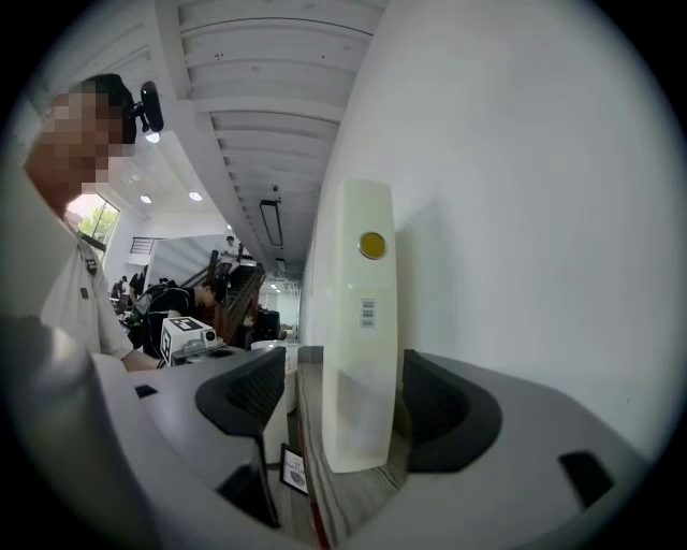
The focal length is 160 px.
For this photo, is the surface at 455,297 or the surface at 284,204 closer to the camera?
The surface at 455,297
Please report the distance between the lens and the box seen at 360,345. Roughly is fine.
120 mm
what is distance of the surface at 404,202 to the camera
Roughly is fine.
250 mm
